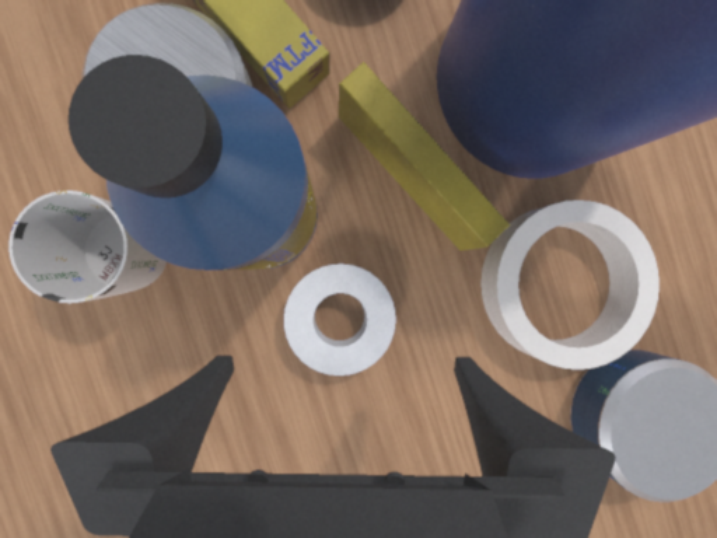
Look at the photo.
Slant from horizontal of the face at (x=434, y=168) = 0°
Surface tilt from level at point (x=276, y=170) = 55°
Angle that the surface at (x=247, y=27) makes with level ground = 0°
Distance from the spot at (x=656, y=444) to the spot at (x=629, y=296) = 8.7 centimetres
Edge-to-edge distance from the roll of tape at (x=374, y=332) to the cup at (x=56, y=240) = 7.8 centimetres
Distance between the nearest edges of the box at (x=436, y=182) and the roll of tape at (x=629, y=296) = 1.1 centimetres
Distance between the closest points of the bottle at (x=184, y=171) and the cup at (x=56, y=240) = 2.5 centimetres
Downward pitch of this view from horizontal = 86°
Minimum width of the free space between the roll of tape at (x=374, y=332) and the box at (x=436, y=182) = 5.3 centimetres
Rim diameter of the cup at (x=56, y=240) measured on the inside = 5.1 centimetres
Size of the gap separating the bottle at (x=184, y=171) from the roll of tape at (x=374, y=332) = 1.3 centimetres
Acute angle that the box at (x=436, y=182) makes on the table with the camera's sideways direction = 47°
